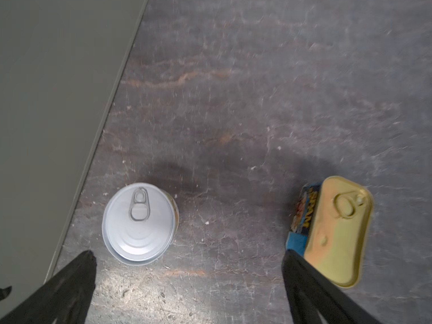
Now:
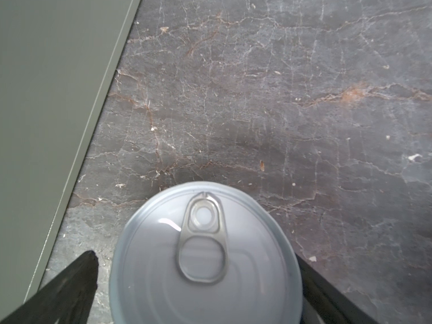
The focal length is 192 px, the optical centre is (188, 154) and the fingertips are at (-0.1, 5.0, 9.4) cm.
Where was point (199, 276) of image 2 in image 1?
[138, 217]
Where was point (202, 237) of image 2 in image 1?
[139, 203]
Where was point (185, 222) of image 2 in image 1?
[133, 199]
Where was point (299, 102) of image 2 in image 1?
[199, 143]
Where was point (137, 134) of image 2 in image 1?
[114, 164]
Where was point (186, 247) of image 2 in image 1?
[134, 207]
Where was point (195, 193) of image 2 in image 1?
[136, 188]
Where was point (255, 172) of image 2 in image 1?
[177, 181]
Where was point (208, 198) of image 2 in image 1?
[142, 189]
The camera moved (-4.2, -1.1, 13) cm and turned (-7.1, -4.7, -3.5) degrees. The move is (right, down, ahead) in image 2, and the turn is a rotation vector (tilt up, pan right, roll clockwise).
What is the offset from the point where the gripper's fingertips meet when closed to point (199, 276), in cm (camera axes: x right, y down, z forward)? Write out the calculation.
Same point in image 1: (138, 217)
Lens distortion: small
Without the rotation = (138, 217) rotated by (7.1, 4.7, 3.5) degrees = (153, 188)
Parallax in y = 188 - 276 = -88 px
Pixels from centre = 188 - 154 = 34 px
Depth = (focal length * move down - pixels from centre * move ahead) / parallax = (192 * (-1.1) - 34 * 13) / (-88) = (-211.2 - 442) / (-88) = -653.2 / (-88) = 7.4 cm
Right of the camera ~ 0.4 cm
Down from the camera ~ 4.4 cm
Offset = (right, down, depth) - fingertips = (0.4, 4.4, 7.4) - (-0.1, 5.0, 9.4) = (0.5, -0.6, -2.0) cm
Between the fingers? maybe
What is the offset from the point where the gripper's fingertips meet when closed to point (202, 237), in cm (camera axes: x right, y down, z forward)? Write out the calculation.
Same point in image 1: (139, 203)
Lens distortion: small
Without the rotation = (139, 203) rotated by (7.1, 4.7, 3.5) degrees = (154, 175)
Parallax in y = 175 - 237 = -62 px
Pixels from centre = 175 - 154 = 21 px
Depth = (focal length * move down - pixels from centre * move ahead) / parallax = (192 * (-1.1) - 21 * 13) / (-62) = (-211.2 - 273) / (-62) = -484.2 / (-62) = 7.8 cm
Right of the camera ~ 0.6 cm
Down from the camera ~ 3.2 cm
Offset = (right, down, depth) - fingertips = (0.6, 3.2, 7.8) - (-0.1, 5.0, 9.4) = (0.7, -1.8, -1.6) cm
Between the fingers? no
